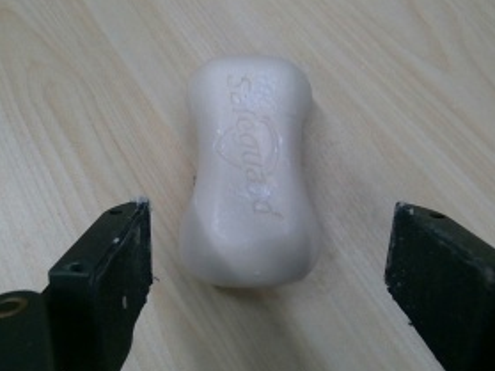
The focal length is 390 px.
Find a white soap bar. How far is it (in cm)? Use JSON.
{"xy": [252, 178], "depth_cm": 13.3}
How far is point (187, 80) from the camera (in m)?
0.178
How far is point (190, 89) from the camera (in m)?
0.154
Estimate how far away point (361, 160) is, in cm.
16.8
